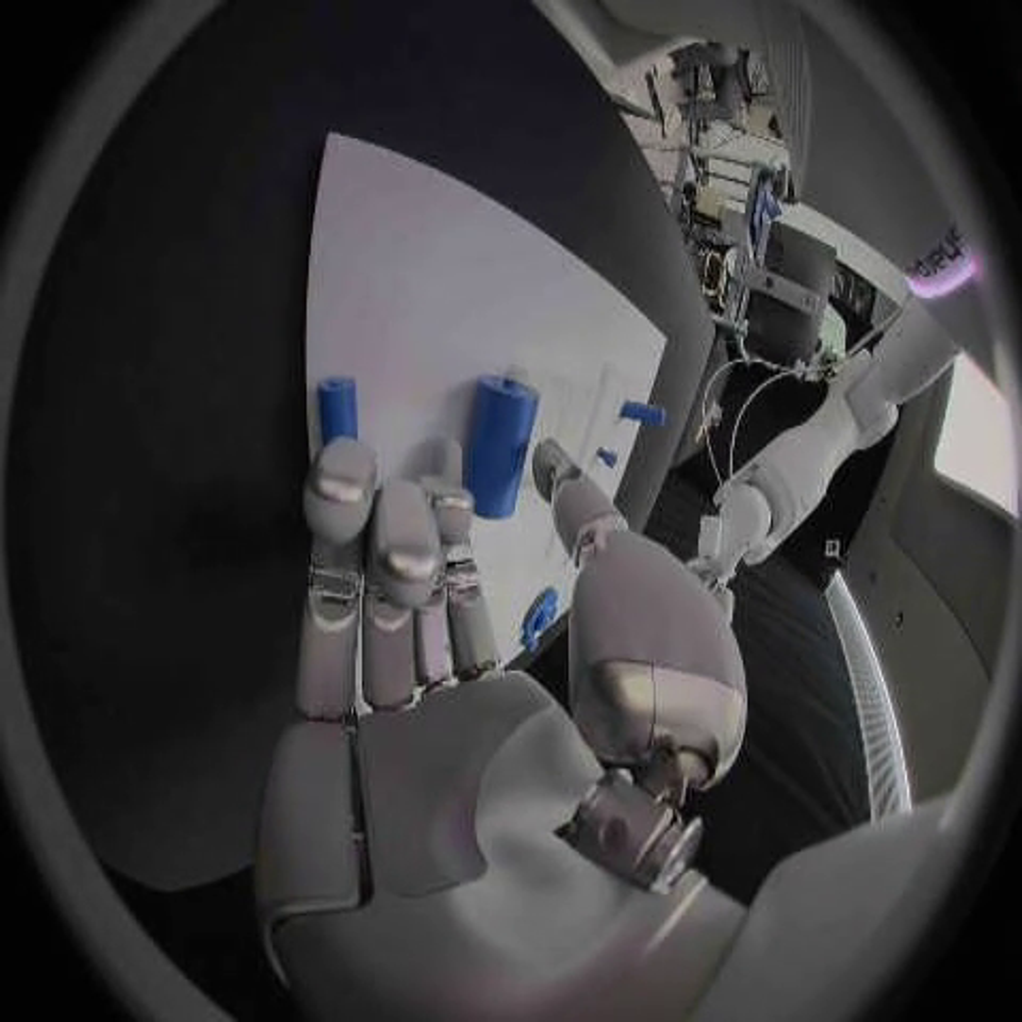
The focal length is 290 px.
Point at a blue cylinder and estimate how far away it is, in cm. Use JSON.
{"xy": [505, 409], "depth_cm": 14.2}
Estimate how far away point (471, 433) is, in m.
0.17
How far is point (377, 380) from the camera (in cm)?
11.4
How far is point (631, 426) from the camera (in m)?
0.35
